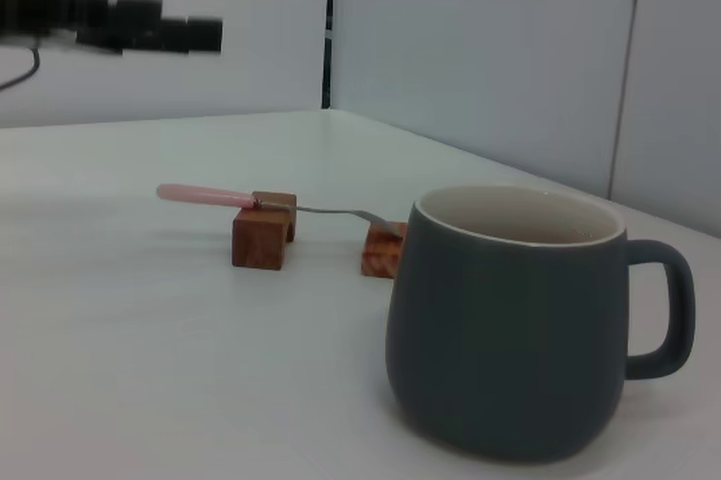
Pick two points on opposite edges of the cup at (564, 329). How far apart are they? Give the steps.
Physical span: about 12.3 cm
Endpoints: (391, 308), (690, 345)
Apparent span = sqrt((690 - 391)^2 + (345 - 308)^2) = 301 px
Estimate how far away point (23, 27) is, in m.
0.422
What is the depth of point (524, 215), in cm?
34.5
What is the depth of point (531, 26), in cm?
69.8
